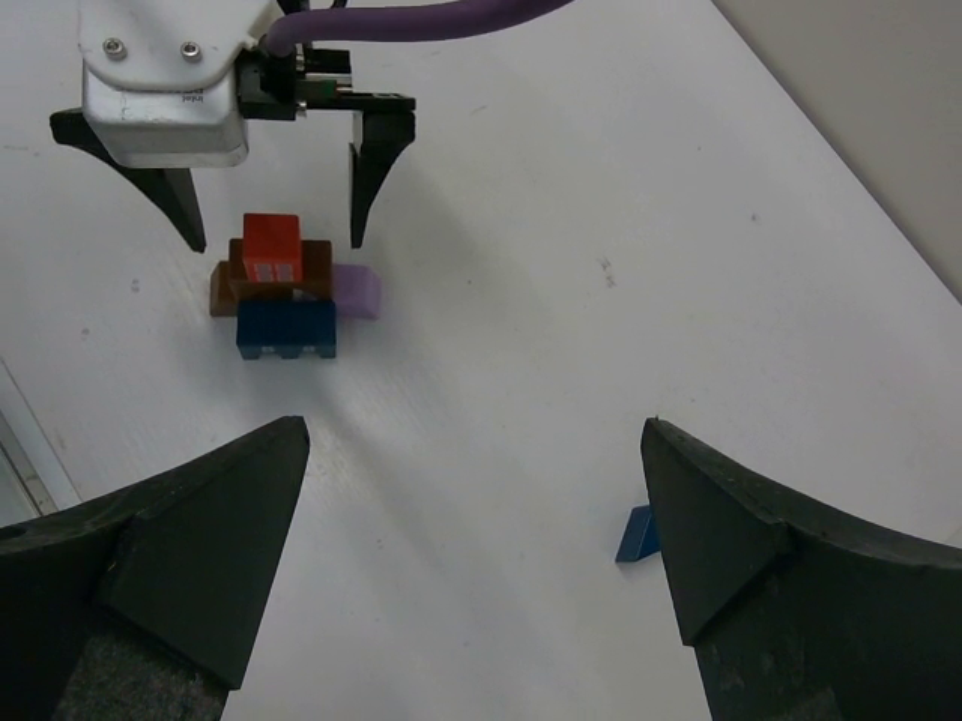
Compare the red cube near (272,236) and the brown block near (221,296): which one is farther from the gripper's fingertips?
the brown block
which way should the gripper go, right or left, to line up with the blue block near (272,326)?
left
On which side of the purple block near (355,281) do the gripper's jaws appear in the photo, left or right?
right
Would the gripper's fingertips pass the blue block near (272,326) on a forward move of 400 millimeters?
yes
